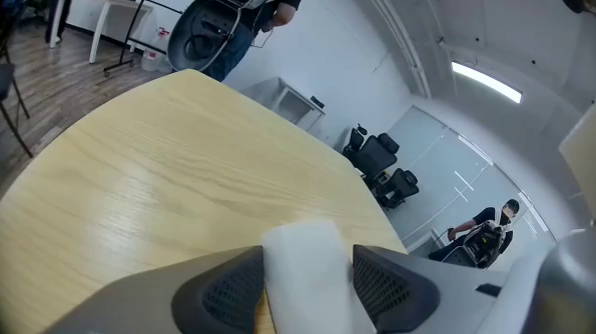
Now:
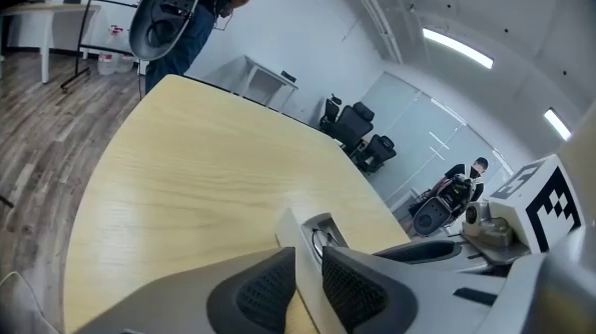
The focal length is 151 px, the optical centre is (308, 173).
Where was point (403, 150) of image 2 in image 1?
[426, 188]
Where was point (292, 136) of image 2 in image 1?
[301, 146]
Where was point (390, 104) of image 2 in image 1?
[416, 139]
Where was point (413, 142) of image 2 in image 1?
[437, 180]
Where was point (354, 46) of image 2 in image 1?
[383, 78]
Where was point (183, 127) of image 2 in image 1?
[176, 107]
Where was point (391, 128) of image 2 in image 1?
[415, 164]
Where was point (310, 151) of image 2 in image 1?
[317, 165]
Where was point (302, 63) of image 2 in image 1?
[332, 90]
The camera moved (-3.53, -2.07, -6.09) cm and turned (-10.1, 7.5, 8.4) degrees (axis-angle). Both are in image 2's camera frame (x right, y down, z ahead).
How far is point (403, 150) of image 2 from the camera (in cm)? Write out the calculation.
In image 1: (426, 188)
Lens distortion: too large to triangulate
Estimated depth ~ 304.3 cm
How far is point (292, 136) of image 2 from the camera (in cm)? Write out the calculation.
In image 1: (301, 146)
Lens distortion: small
Without the rotation = (301, 146) rotated by (10.1, -7.5, -8.4) degrees = (274, 120)
Disparity in x = 274 - 292 = -18 px
Pixels from centre = 274 - 308 = -34 px
Depth = (focal length * move right - pixels from centre * move ahead) / disparity = (151 * (-3.53) - (-34) * (-6.09)) / (-18) = (-533.03 - 207.06) / (-18) = -740.09 / (-18) = 41.1 cm
